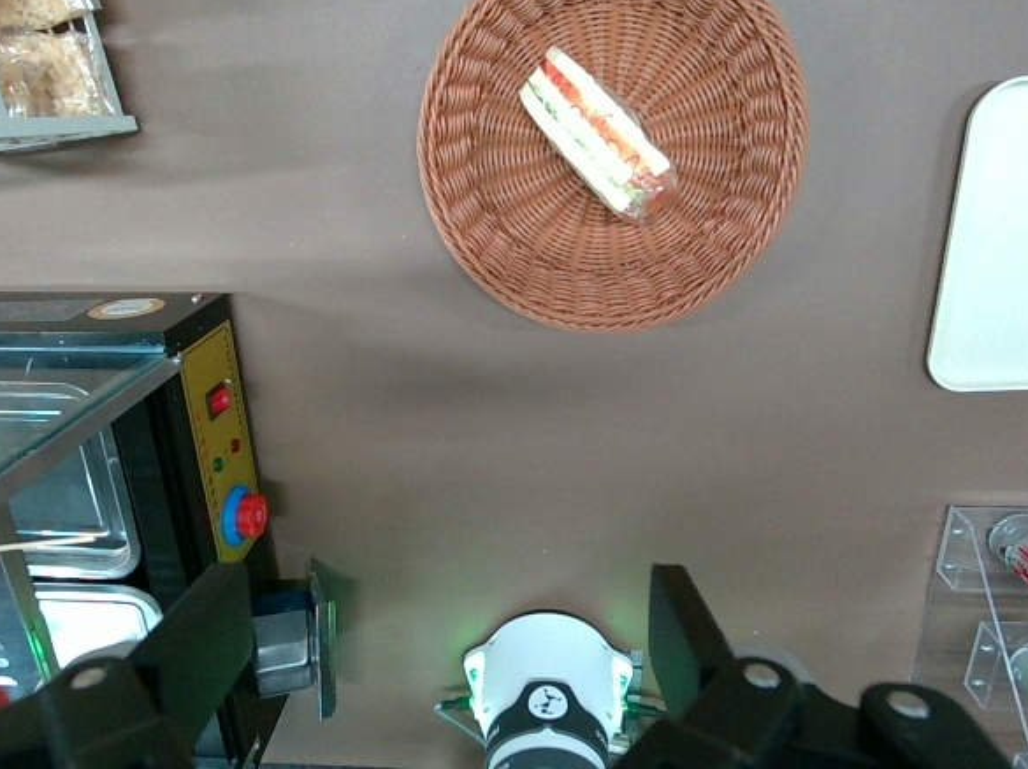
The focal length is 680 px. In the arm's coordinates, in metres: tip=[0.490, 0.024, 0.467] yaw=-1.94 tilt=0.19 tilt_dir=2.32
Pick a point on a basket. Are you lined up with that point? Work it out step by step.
Basket: at (519, 262)
Where the gripper would land: (532, 244)
Offset right in the image ~ -0.011 m
Offset up in the image ~ -0.014 m
Image right, in the arm's axes = (cos(yaw), sin(yaw)) = (cos(-1.94), sin(-1.94)) = (-0.361, -0.933)
Image up, in the arm's axes = (-sin(yaw), cos(yaw)) = (0.933, -0.361)
Move = offset right * image right + offset up * image up = -0.011 * (-0.361, -0.933) + (-0.014) * (0.933, -0.361) = (-0.009, 0.015) m
Goal = tip + move = (0.490, 0.024) + (-0.009, 0.015) = (0.481, 0.039) m
Length of the move = sqrt((-0.009)**2 + 0.015**2) = 0.017 m
Lined up (within 0.02 m)? 0.017 < 0.02, so yes
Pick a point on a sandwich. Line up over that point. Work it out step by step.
Sandwich: at (593, 132)
Where the gripper would land: (532, 244)
Offset right in the image ~ 0.045 m
Offset up in the image ~ 0.094 m
Image right, in the arm's axes = (cos(yaw), sin(yaw)) = (cos(-1.94), sin(-1.94)) = (-0.361, -0.933)
Image up, in the arm's axes = (-sin(yaw), cos(yaw)) = (0.933, -0.361)
Move = offset right * image right + offset up * image up = 0.045 * (-0.361, -0.933) + 0.094 * (0.933, -0.361) = (0.071, -0.076) m
Goal = tip + move = (0.490, 0.024) + (0.071, -0.076) = (0.561, -0.052) m
Length of the move = sqrt(0.071**2 + (-0.076)**2) = 0.104 m
Lined up to begin with (within 0.02 m)? 0.104 >= 0.02, so no
